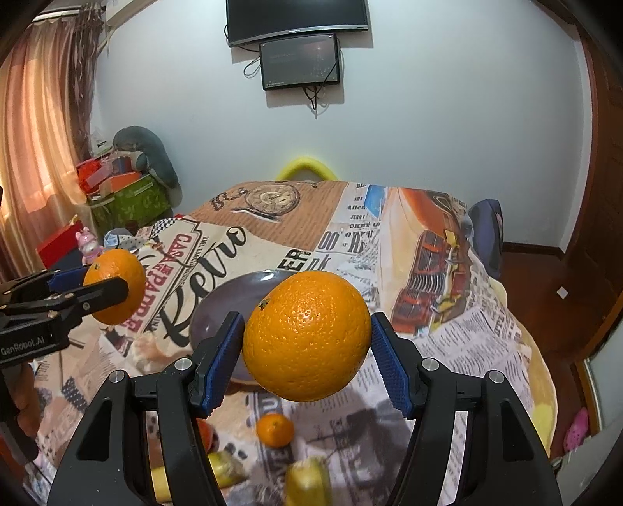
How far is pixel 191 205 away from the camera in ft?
4.982

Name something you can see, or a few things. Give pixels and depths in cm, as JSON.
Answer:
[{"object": "small mandarin", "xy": [275, 429], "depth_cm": 16.5}, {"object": "shallow dark purple plate", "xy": [218, 308], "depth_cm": 31.0}, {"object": "retro newspaper-print cloth", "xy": [448, 331], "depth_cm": 24.8}]

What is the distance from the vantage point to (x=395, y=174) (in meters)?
1.189

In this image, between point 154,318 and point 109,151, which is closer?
point 154,318

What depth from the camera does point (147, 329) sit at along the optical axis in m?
0.289

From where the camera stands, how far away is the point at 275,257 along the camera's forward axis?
0.429m

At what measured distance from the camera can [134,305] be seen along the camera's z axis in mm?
145

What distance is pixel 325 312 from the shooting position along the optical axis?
0.095 meters

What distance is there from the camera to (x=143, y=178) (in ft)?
4.036

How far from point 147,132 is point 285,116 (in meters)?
0.894

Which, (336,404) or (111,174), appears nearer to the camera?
(336,404)

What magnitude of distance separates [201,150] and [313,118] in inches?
27.69

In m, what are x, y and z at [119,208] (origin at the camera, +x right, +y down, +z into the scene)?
(-1.080, -0.293, 1.086)

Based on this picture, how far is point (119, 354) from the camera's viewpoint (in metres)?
0.249

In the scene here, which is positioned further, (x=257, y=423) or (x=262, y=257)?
(x=262, y=257)

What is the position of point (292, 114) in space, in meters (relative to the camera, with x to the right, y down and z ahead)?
(-0.061, -0.751, 1.105)

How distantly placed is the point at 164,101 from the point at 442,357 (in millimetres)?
1766

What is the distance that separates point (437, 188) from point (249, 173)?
3.586ft
